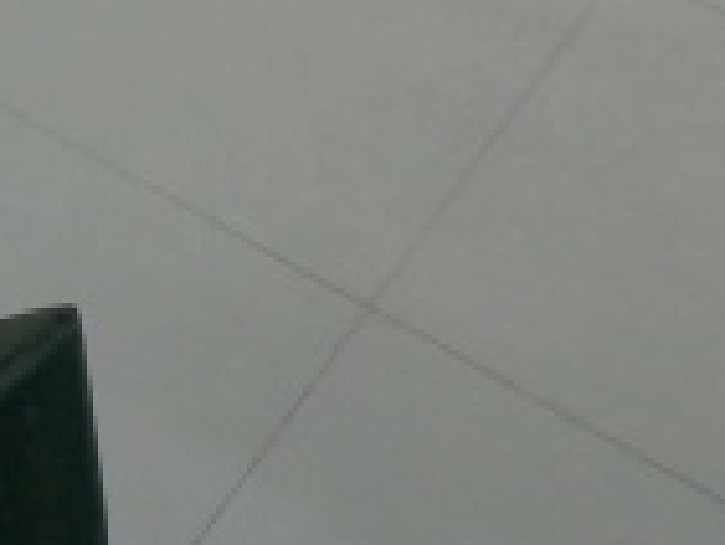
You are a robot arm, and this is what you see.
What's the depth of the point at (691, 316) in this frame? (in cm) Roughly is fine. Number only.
20
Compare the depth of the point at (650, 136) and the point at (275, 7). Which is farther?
point at (275, 7)
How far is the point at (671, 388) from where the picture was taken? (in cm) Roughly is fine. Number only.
19
